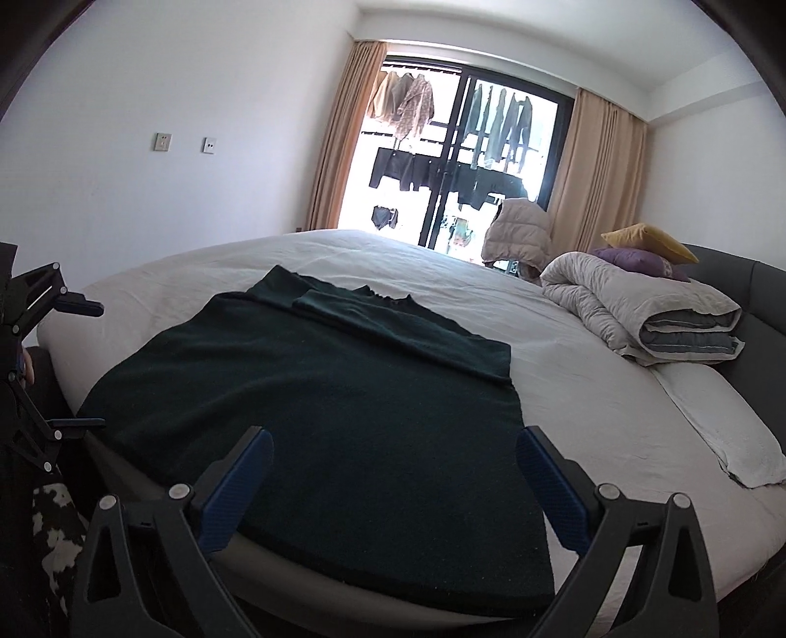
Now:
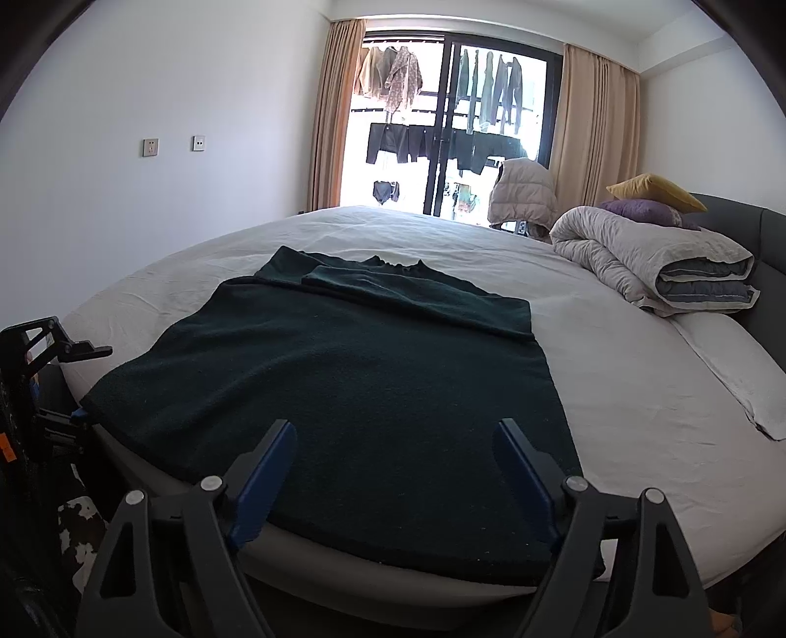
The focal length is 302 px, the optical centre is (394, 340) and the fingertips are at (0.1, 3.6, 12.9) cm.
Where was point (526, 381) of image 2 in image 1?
[499, 424]
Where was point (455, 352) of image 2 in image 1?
[432, 391]
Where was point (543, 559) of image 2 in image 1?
[498, 592]
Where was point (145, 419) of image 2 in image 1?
[131, 423]
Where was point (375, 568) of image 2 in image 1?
[338, 586]
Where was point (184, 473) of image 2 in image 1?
[165, 479]
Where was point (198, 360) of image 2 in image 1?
[186, 370]
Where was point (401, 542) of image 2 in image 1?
[365, 564]
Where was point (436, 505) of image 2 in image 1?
[401, 535]
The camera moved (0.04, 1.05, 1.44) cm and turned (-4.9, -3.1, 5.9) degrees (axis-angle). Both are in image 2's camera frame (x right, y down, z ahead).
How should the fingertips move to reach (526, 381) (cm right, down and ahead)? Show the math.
In image 1: (499, 424)
Lens distortion: small
Corrected for the turn = (499, 424) rotated by (4.9, 3.1, -5.9) degrees = (522, 386)
Disparity in y = 386 − 381 = 5 px, too small to triangulate
Depth ≈ 31.5 cm
Right of the camera ≈ 14.9 cm
Down from the camera ≈ 4.6 cm
From the fingertips = (right, down, depth) − fingertips = (14.9, 4.6, 31.5) − (0.1, 3.6, 12.9) = (14.8, 1.0, 18.6) cm
Between the fingers? no
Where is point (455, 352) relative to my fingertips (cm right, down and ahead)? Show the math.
In image 1: (432, 391)
Lens distortion: small
Corrected for the turn = (432, 391) rotated by (4.9, 3.1, -5.9) degrees = (452, 360)
Disparity in y = 360 − 352 = 8 px, too small to triangulate
Depth ≈ 35.1 cm
Right of the camera = (x − centre x) × depth ÷ focal length = (455 − 394) × 35.1 ÷ 302 = 7.1 cm
Down from the camera = (y − centre y) × depth ÷ focal length = (352 − 340) × 35.1 ÷ 302 = 1.4 cm
From the fingertips = (right, down, depth) − fingertips = (7.1, 1.4, 35.1) − (0.1, 3.6, 12.9) = (7.0, -2.2, 22.2) cm
Between the fingers? no
